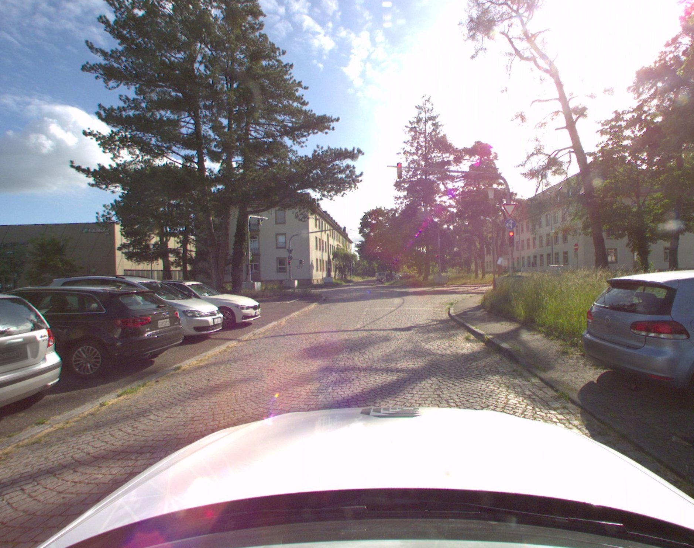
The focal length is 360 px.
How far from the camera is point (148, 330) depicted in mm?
6507

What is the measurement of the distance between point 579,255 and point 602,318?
55884mm

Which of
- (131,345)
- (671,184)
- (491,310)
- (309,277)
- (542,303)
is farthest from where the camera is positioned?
(309,277)

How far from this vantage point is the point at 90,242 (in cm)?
5638

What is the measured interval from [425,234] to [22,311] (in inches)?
1813

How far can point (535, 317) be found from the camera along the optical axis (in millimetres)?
8552

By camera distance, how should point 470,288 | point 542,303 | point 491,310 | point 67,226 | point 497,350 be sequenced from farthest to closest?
1. point 67,226
2. point 470,288
3. point 491,310
4. point 542,303
5. point 497,350

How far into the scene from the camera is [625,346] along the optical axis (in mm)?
3925

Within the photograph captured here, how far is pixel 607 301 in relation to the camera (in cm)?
440

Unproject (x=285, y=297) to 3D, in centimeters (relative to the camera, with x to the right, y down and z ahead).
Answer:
(-396, 152, 2438)

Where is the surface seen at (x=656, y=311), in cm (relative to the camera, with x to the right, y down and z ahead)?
(344, 41, 362)

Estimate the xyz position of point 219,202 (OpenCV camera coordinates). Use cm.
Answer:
(-667, -378, 2000)

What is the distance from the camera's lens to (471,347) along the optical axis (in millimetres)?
7133

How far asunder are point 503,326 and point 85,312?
28.2ft

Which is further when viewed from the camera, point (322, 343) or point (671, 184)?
point (671, 184)

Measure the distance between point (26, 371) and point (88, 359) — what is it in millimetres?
1853

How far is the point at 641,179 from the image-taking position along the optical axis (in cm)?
2509

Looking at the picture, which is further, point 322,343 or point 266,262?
point 266,262

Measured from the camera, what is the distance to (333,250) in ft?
251

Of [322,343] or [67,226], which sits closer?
[322,343]

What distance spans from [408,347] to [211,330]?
5174 millimetres

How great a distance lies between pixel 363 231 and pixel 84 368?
58609 millimetres

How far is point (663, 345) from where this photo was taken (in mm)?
3520
